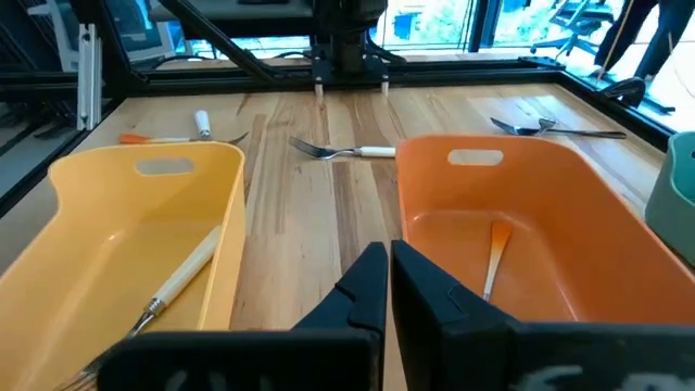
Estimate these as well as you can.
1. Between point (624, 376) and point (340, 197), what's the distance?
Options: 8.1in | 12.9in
12.9in
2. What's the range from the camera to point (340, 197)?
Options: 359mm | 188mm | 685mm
359mm
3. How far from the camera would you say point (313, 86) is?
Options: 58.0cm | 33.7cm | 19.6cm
58.0cm
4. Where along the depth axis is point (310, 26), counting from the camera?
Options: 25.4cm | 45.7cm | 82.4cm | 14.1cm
82.4cm
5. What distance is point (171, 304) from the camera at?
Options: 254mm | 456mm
254mm
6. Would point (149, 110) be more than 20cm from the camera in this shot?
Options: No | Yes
Yes
